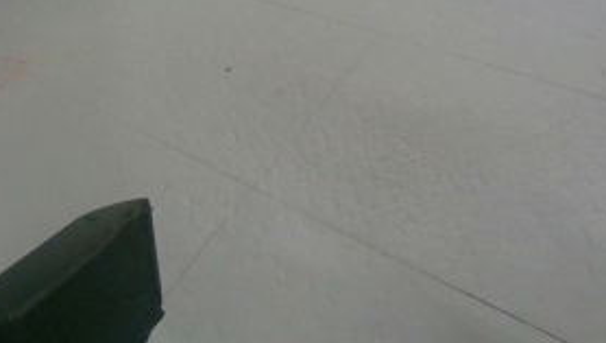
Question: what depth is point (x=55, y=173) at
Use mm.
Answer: About 200 mm.

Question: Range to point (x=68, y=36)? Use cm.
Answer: About 25.6 cm.

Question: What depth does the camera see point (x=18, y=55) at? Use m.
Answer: About 0.254 m.

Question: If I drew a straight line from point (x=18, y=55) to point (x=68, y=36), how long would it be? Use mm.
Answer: About 26 mm.

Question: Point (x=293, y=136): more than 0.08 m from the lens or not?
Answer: Yes.

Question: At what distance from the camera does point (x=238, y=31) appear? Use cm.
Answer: About 23.1 cm.

